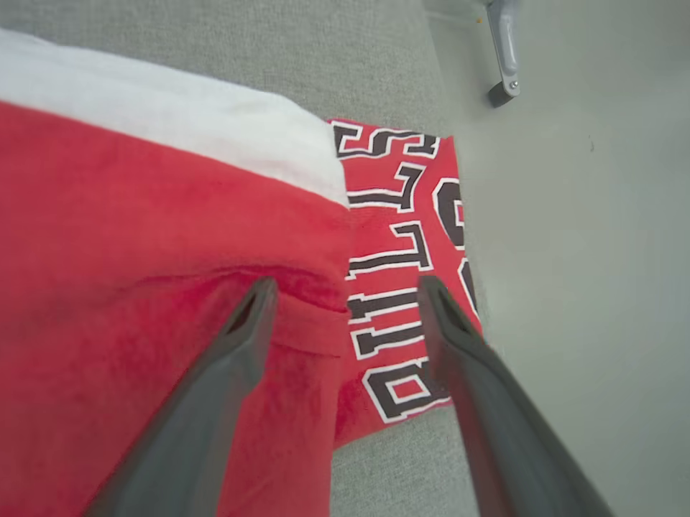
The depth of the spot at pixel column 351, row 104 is 21.3cm.
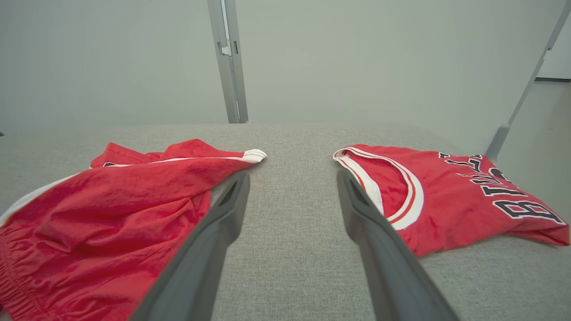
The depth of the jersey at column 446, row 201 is 23.2cm.
